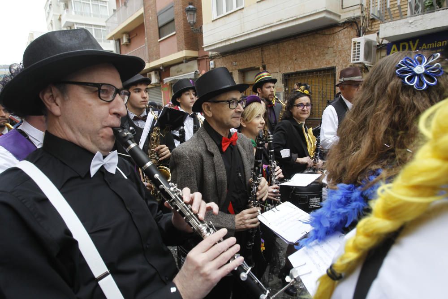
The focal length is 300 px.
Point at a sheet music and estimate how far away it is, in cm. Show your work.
Pixel: (316, 260)
Endpoints: (301, 279), (338, 232)
Size in the image = √((338 - 301)² + (279 - 232)²) = 60 px
True size ≈ 10.3 cm
Depth = focal length × true size / size in the image = 300 × 10.3 / 60 = 51.5 cm
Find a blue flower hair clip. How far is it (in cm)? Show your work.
Pixel: (419, 71)
Endpoints: (395, 72), (442, 70)
Size in the image = √((442 - 395)² + (72 - 70)²) = 47 px
True size ≈ 8.9 cm
Depth = focal length × true size / size in the image = 300 × 8.9 / 47 = 56.8 cm
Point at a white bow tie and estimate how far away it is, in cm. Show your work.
Pixel: (104, 162)
Endpoints: (90, 167), (118, 158)
Size in the image = √((118 - 90)² + (167 - 158)²) = 29 px
True size ≈ 6.4 cm
Depth = focal length × true size / size in the image = 300 × 6.4 / 29 = 66.2 cm
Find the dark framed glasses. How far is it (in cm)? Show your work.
Pixel: (103, 90)
Endpoints: (57, 82), (128, 96)
Size in the image = √((128 - 57)² + (96 - 82)²) = 72 px
True size ≈ 15.5 cm
Depth = focal length × true size / size in the image = 300 × 15.5 / 72 = 64.6 cm
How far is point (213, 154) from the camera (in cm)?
97.4
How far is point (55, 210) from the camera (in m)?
0.529
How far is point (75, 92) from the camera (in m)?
0.615
